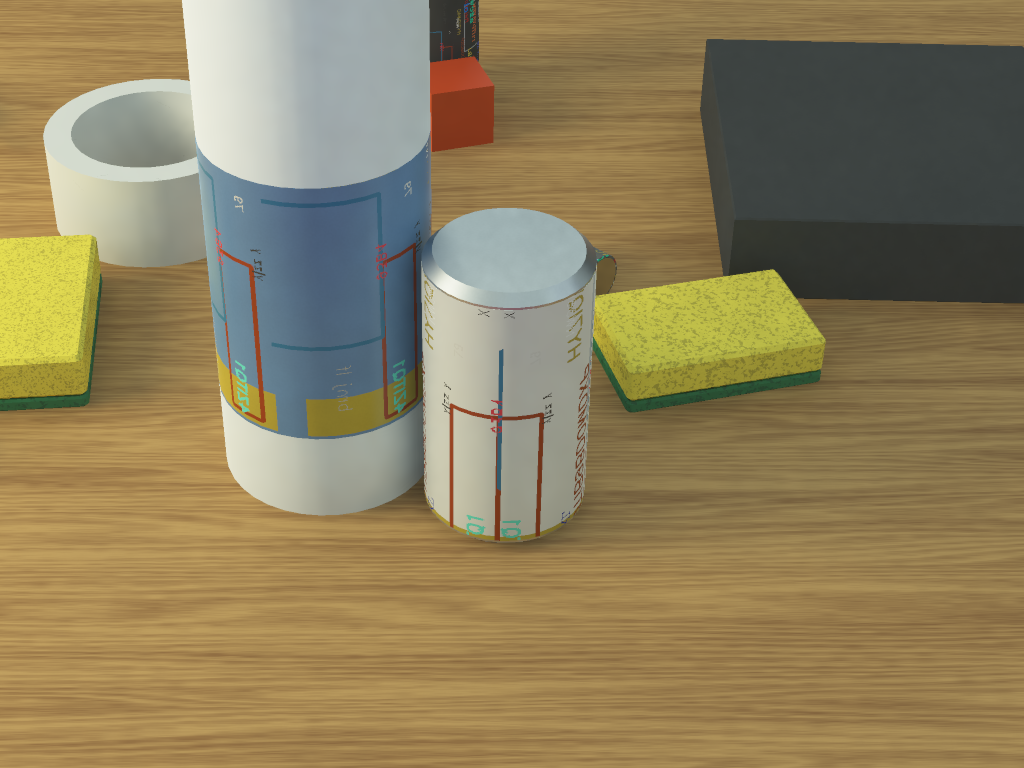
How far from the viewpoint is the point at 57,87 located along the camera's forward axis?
3.394 ft

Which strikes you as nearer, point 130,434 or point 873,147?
point 130,434

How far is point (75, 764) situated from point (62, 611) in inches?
3.08

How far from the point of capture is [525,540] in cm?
73.4

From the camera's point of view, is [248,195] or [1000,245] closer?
[248,195]

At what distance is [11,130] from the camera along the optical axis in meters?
0.995

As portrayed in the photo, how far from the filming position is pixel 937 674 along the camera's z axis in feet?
2.248

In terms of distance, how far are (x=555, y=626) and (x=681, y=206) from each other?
314 millimetres

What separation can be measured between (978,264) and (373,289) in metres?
0.325

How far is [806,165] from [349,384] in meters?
0.294

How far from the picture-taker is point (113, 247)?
887 mm

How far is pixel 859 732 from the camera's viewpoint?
662 millimetres

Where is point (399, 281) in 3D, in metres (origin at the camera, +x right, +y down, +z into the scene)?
(-0.043, -0.039, 0.698)

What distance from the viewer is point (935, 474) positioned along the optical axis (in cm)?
77.8

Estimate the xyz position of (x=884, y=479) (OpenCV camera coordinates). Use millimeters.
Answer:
(157, 40, 775)

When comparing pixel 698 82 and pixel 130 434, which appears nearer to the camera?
pixel 130 434

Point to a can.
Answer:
[506, 372]

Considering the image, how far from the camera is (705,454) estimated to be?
78.6cm
